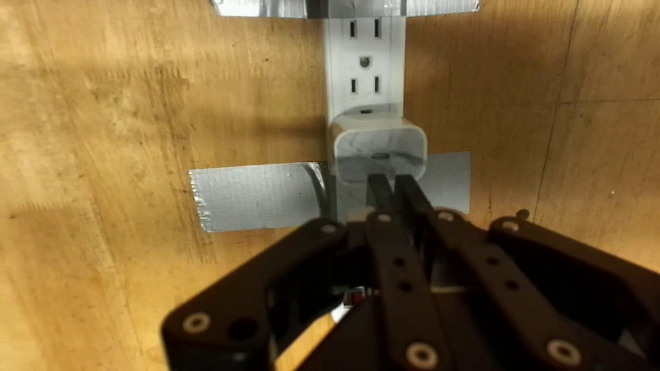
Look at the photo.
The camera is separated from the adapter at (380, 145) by 6.9 in.
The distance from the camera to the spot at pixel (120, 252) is 10.7 in.
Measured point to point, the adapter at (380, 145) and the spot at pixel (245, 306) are 4.3 in apart.
